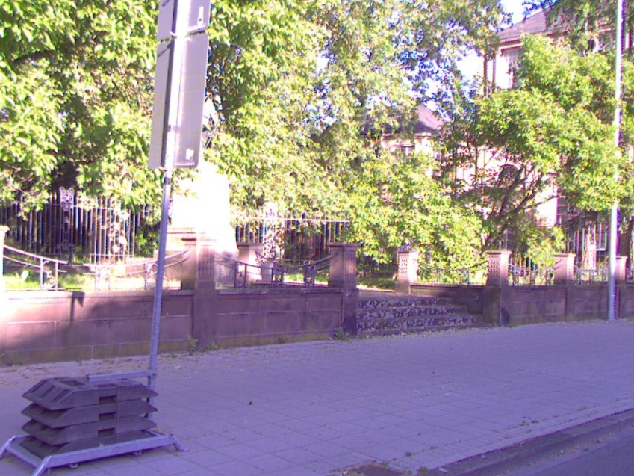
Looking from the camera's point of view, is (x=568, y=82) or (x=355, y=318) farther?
(x=568, y=82)

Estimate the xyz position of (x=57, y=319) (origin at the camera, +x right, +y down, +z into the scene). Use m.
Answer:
(-2.96, 0.89, 8.12)

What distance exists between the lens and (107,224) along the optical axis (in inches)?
1131

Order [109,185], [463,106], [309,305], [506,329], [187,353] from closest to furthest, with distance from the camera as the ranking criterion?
[109,185]
[187,353]
[309,305]
[506,329]
[463,106]

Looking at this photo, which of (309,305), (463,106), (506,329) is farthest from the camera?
(463,106)

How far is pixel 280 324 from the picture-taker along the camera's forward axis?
1081 cm

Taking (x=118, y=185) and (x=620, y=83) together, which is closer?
(x=118, y=185)

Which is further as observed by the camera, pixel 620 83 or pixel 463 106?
pixel 463 106

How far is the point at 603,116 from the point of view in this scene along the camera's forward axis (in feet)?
64.7

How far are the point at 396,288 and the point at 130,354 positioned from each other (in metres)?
9.35

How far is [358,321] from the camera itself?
39.4 feet

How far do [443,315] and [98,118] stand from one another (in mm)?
8577

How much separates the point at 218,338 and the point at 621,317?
11944 millimetres

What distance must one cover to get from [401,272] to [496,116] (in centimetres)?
479

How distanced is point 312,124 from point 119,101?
31116 millimetres

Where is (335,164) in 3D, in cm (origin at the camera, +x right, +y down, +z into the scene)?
(84, -355, 3770)

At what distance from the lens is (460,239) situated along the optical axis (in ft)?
61.7

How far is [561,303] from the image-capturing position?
57.0 feet

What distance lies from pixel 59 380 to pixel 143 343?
2.06 metres

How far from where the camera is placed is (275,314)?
35.3 feet

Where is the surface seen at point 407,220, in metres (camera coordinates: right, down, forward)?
(2.27, -0.43, 19.58)

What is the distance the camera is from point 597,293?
18755 mm

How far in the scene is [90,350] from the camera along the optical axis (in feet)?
27.8
